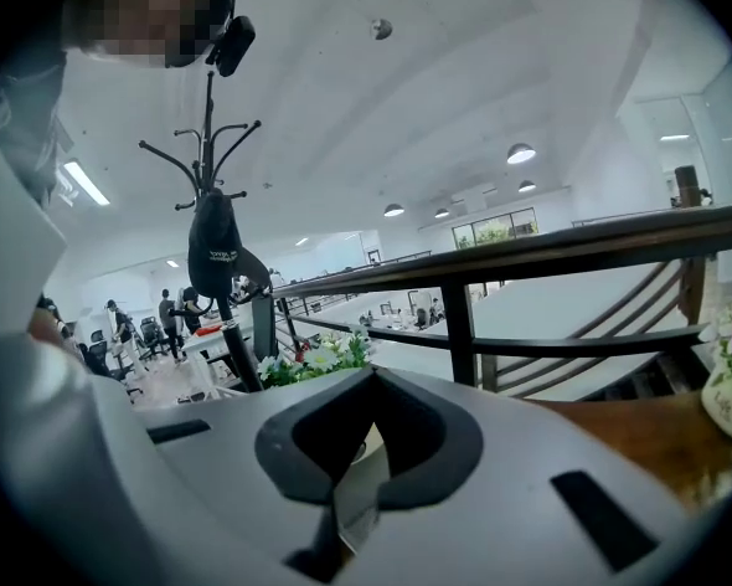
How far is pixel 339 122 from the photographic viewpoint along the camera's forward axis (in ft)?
8.011

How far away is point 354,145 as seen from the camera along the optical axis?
10.256 ft

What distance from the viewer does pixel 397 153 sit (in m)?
3.563

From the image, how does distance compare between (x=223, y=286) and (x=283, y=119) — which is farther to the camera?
(x=283, y=119)

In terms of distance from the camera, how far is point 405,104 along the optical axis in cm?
219.4

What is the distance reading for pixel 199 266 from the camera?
1.144ft

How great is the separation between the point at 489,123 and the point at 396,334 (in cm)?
451.3

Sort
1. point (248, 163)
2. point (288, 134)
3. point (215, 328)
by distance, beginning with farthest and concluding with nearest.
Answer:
point (248, 163), point (288, 134), point (215, 328)

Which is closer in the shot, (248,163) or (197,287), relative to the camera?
(197,287)

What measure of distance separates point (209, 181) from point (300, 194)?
4021 millimetres

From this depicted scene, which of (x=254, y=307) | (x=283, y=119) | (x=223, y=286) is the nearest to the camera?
(x=223, y=286)

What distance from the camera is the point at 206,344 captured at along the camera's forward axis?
1387 millimetres

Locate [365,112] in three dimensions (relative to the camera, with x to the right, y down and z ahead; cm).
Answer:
(-3.9, -294.7, 230.1)

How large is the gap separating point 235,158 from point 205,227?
12.147 ft

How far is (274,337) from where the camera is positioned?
104.8 centimetres

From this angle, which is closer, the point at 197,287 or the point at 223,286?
the point at 197,287

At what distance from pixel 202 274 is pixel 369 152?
427.0 centimetres

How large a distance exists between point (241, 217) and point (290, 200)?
1.129 metres

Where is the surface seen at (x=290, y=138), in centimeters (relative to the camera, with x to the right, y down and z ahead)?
(-133.8, -264.9, 253.7)

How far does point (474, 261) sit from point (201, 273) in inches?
23.64

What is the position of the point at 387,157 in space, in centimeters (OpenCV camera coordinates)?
(47.8, -309.3, 364.4)

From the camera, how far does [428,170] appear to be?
423.3cm

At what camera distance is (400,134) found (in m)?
2.961
